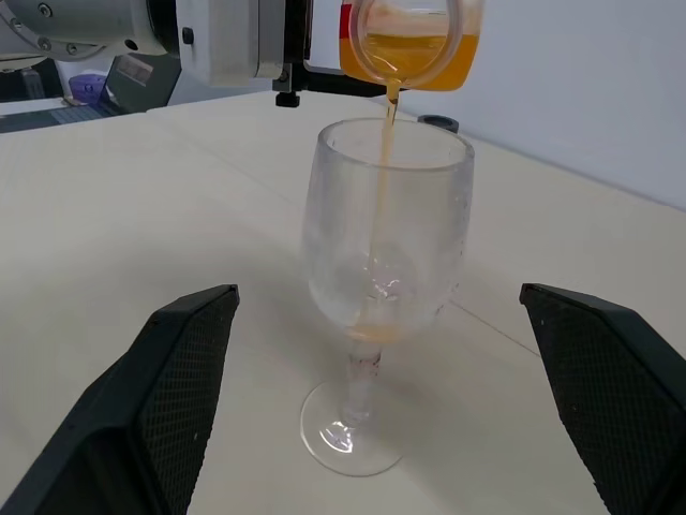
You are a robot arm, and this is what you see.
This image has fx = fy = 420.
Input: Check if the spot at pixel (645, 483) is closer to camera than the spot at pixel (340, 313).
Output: Yep.
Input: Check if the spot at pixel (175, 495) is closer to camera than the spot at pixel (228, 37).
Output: Yep.
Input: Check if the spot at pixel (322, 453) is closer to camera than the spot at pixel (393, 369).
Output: Yep.
